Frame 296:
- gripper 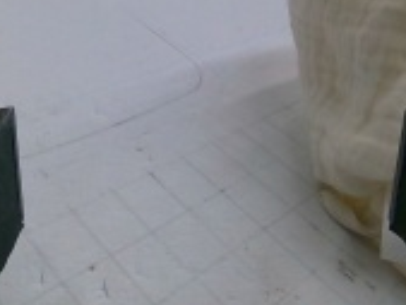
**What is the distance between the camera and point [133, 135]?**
0.235 meters

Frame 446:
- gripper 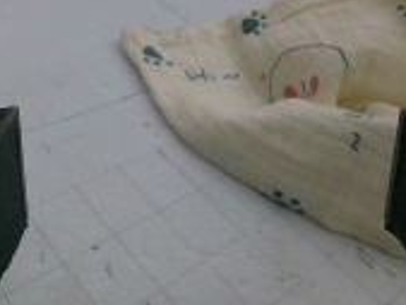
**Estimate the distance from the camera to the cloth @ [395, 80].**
0.226 meters

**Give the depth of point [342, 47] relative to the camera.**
0.225 meters

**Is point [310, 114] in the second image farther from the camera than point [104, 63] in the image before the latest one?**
No

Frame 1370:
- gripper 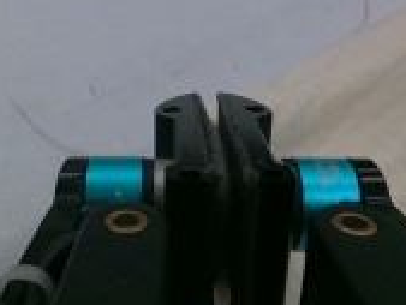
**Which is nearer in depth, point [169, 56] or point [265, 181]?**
Point [265, 181]

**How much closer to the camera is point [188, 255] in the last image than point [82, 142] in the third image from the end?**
0.142 meters

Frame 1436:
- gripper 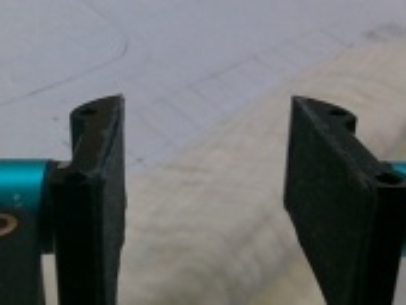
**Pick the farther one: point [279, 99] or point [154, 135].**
Point [279, 99]

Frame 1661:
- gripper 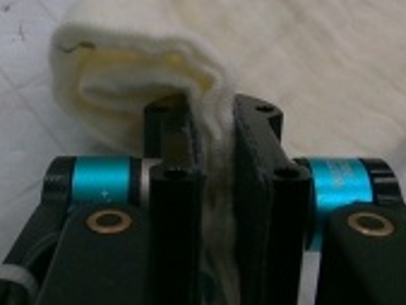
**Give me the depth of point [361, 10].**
0.142 meters

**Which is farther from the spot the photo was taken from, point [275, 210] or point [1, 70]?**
Point [1, 70]

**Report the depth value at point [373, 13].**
0.142 meters

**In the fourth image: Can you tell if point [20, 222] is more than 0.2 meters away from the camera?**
No

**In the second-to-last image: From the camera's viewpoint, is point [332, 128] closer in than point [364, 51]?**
Yes

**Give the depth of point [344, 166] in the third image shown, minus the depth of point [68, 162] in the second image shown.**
-0.104 meters

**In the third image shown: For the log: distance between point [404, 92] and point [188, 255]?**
0.129 meters

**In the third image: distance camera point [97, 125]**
0.152 meters

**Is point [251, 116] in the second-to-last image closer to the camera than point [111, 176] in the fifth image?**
No

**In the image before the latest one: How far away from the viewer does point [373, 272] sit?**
0.076 meters

